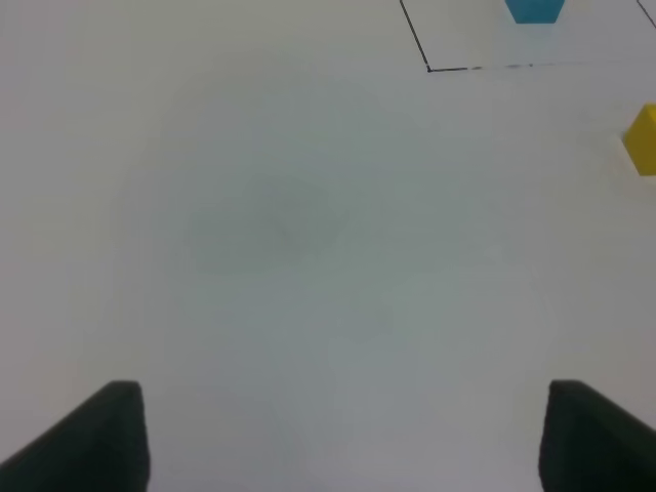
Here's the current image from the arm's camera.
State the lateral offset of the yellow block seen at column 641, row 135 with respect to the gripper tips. 228 mm right.
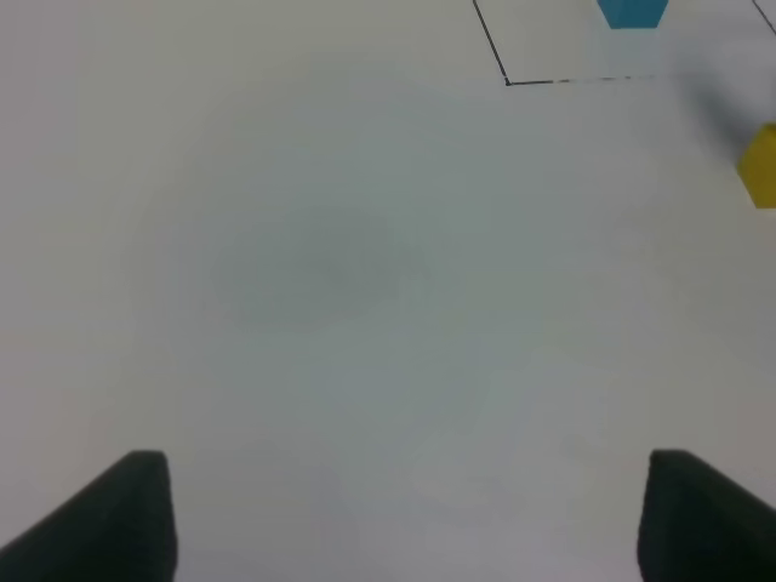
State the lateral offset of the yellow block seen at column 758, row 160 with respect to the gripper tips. 228 mm right.
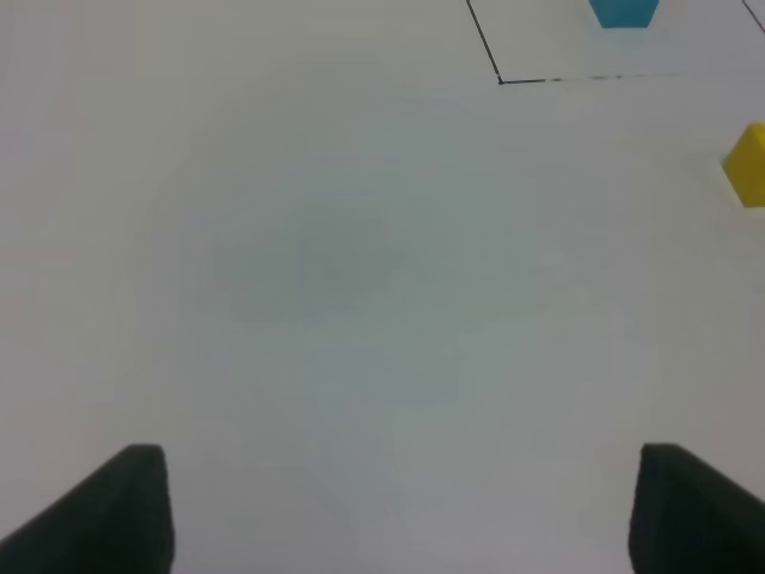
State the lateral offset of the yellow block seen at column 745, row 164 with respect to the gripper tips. 228 mm right.
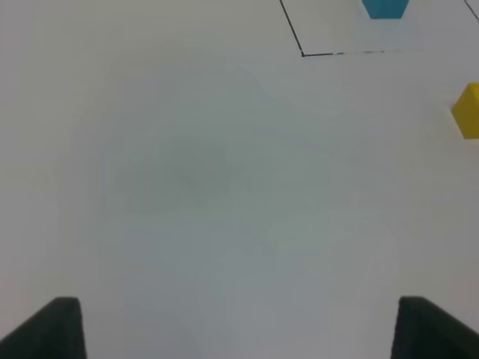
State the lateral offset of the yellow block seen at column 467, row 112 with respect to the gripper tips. 226 mm right.
